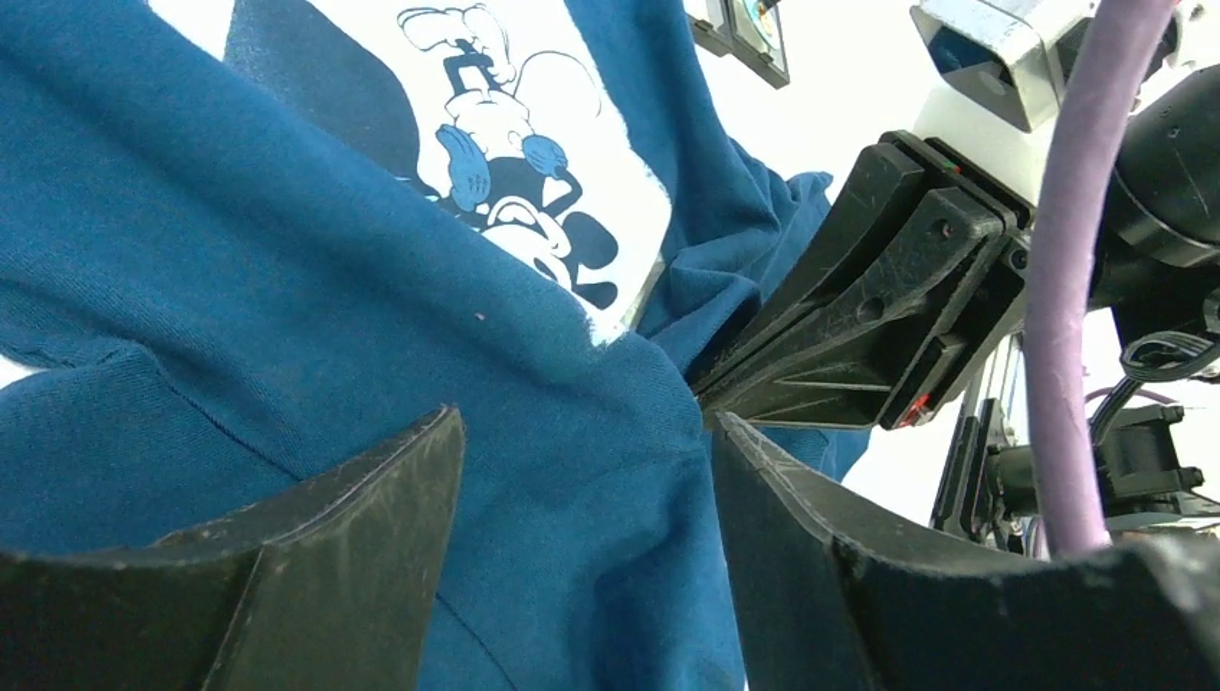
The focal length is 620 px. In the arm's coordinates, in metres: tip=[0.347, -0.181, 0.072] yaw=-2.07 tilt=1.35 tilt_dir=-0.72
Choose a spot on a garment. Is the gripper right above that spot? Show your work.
Garment: pixel (265, 295)
Going straight down, the gripper lands at: (456, 457)
Error right in the image ≈ -0.062 m
Error up in the image ≈ 0.031 m
Image right, in the arm's axes = (cos(yaw), sin(yaw)) = (cos(-2.07), sin(-2.07)) = (-0.479, -0.878)
Image up, in the arm's axes = (-sin(yaw), cos(yaw)) = (0.878, -0.479)
Move = error right × image right + error up × image up = -0.062 × (-0.479, -0.878) + 0.031 × (0.878, -0.479) = (0.057, 0.040) m
New position = tip + move = (0.347, -0.181) + (0.057, 0.040) = (0.404, -0.141) m
Distance to move = √(0.057² + 0.040²) = 0.070 m
Lined up (within 0.02 m)? 0.070 ≥ 0.02, so no
